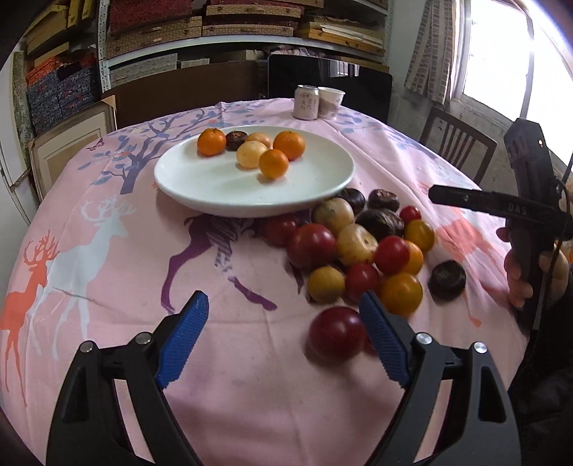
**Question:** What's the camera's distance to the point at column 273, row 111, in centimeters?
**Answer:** Close to 54.1 centimeters.

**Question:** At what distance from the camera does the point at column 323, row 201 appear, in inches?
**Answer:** About 8.0 inches.

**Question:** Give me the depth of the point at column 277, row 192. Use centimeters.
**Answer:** 24.5 centimeters.

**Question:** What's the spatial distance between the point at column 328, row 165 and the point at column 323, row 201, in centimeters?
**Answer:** About 11.1 centimeters apart.

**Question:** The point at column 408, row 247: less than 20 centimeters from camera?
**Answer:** yes

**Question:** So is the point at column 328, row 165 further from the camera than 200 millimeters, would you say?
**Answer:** yes

